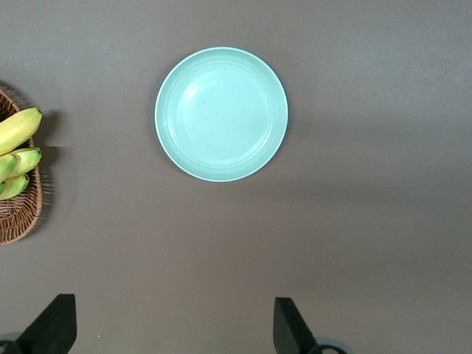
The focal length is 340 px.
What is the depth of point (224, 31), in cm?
49.4
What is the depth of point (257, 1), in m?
0.481
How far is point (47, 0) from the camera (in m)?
0.487
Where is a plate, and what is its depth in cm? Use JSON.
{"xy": [222, 107], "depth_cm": 52.1}
